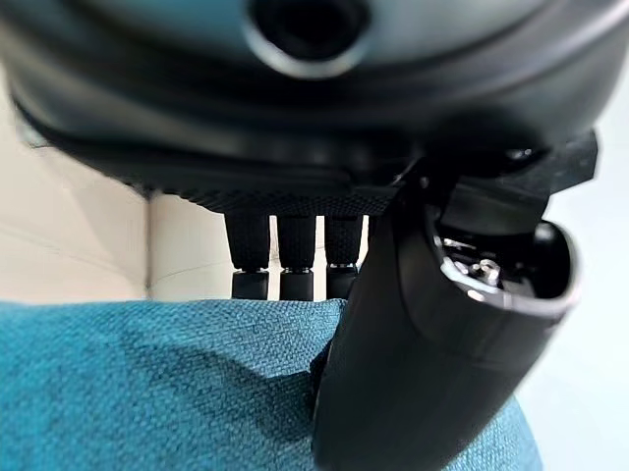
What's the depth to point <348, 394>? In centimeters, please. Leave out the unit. 7.9
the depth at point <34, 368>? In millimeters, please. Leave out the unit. 80
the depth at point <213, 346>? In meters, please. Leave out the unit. 0.098
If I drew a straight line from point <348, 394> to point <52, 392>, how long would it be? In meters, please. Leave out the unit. 0.078
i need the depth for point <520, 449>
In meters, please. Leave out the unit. 0.133
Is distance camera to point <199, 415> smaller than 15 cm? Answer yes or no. yes
